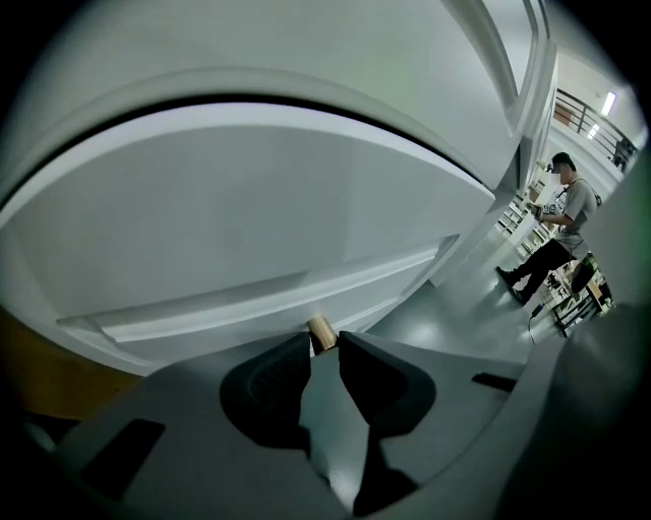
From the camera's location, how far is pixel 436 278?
0.74 metres

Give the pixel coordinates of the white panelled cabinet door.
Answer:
(304, 223)

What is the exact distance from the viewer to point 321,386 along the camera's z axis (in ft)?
1.37

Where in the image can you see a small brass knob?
(319, 328)

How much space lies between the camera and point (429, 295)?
0.72 m

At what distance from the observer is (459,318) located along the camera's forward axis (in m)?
0.65

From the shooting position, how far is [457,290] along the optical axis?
2.576ft

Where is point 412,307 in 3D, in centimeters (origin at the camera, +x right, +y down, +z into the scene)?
(41.2, 23.2, 64.9)

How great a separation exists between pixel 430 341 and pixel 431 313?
0.15m

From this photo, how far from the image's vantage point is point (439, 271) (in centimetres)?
71.2

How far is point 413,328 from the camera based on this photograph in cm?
57.5

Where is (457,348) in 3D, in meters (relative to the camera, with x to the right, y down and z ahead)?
(0.618, 0.425, 0.525)

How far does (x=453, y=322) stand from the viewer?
624 mm
